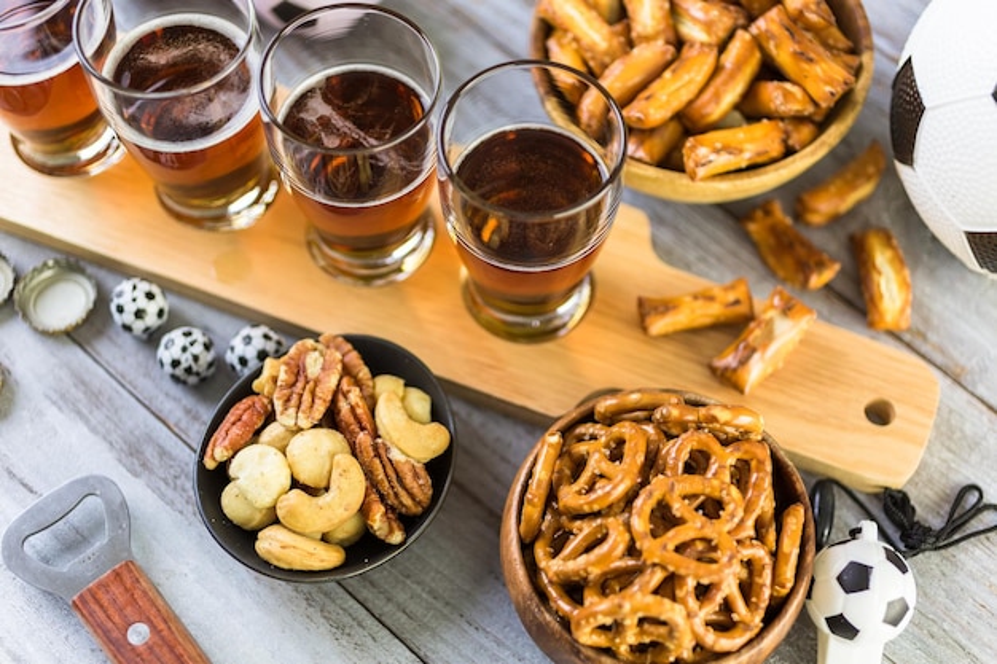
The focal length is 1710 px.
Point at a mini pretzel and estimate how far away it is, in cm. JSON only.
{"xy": [636, 626], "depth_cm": 56.4}
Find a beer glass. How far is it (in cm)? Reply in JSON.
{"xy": [527, 195], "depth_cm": 64.2}
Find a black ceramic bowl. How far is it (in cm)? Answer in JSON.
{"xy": [367, 545], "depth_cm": 62.3}
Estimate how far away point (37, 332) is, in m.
0.698
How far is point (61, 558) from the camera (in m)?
0.654
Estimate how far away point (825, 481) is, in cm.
65.7
